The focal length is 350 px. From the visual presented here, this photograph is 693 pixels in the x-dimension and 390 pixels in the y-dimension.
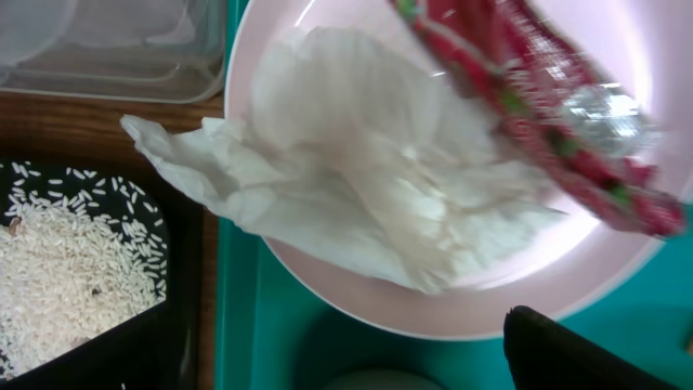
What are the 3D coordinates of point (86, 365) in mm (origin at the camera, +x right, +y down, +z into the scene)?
(-46, 30, 61)

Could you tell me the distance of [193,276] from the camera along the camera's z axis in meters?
0.187

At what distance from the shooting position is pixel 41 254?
0.611 feet

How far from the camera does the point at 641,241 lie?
0.142 meters

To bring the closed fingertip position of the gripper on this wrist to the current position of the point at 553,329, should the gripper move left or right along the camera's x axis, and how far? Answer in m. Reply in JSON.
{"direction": "right", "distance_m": 0.046}

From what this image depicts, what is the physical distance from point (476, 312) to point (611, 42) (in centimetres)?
12.5

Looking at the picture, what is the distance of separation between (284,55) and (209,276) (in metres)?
0.121

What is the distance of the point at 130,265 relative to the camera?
18.6 cm

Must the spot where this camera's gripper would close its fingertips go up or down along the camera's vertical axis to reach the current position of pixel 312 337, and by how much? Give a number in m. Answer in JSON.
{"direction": "down", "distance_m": 0.042}

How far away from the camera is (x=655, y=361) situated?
0.175m

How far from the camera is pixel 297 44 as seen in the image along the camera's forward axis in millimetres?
145

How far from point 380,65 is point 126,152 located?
0.435 ft

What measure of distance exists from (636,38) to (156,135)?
18.7 cm

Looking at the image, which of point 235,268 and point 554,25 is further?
point 235,268

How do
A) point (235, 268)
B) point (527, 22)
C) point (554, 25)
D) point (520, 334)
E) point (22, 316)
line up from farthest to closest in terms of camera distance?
1. point (22, 316)
2. point (235, 268)
3. point (554, 25)
4. point (527, 22)
5. point (520, 334)

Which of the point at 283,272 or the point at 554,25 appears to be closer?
the point at 554,25

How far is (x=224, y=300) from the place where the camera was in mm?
174

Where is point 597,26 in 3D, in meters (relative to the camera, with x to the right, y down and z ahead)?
(0.098, -0.067, 0.137)

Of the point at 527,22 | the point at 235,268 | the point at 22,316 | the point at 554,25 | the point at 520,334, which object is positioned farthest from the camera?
the point at 22,316

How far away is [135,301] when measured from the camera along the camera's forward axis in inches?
7.43

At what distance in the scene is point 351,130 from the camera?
0.488ft

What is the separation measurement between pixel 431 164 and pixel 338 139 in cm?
4.0

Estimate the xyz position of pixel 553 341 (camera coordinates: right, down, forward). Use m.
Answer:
(0.044, 0.031, 0.074)

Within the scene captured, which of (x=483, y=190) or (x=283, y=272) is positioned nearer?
(x=483, y=190)

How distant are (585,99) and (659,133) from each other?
0.054 m

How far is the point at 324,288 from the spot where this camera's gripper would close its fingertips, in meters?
0.067

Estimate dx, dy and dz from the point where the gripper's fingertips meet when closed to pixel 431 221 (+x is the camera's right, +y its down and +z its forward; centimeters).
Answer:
(3.6, -2.3, 5.3)
